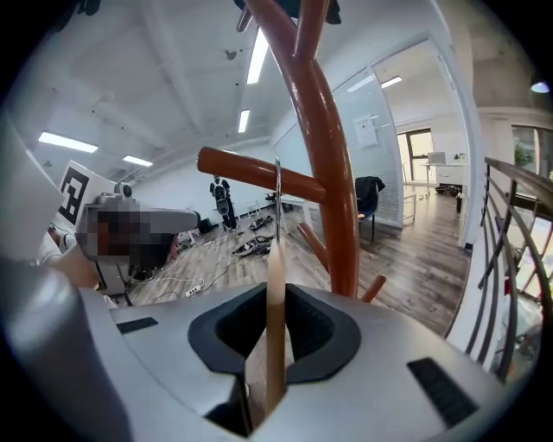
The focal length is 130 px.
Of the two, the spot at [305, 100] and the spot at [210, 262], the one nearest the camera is the spot at [305, 100].
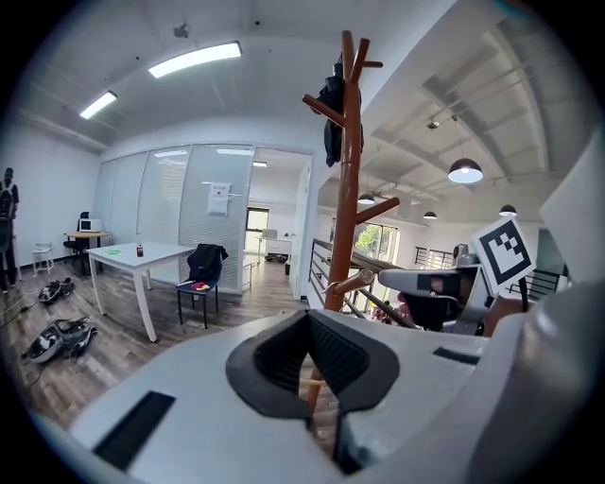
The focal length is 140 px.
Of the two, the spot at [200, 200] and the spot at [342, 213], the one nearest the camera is the spot at [342, 213].
